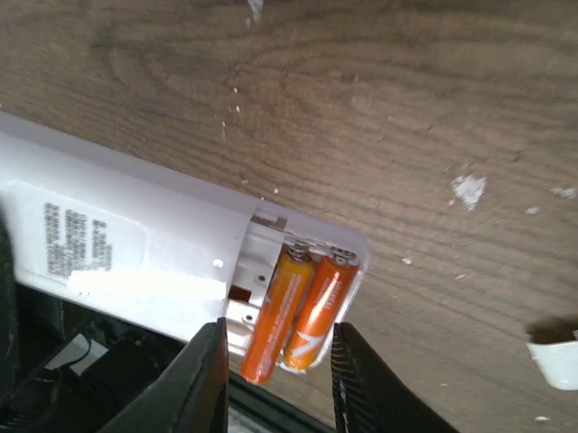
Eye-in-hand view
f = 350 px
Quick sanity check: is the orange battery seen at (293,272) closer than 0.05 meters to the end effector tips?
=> Yes
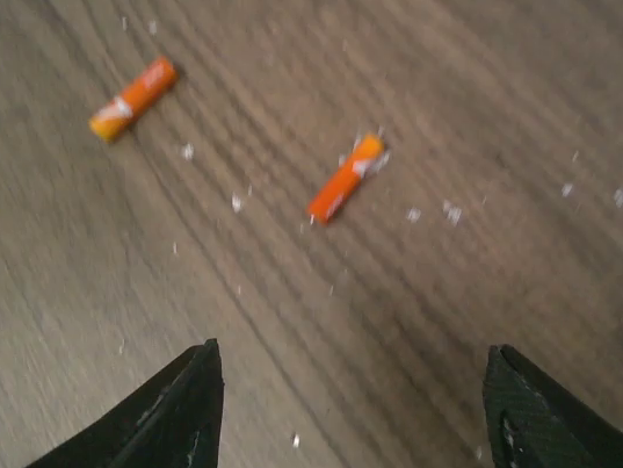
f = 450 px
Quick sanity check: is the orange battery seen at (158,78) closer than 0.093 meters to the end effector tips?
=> No
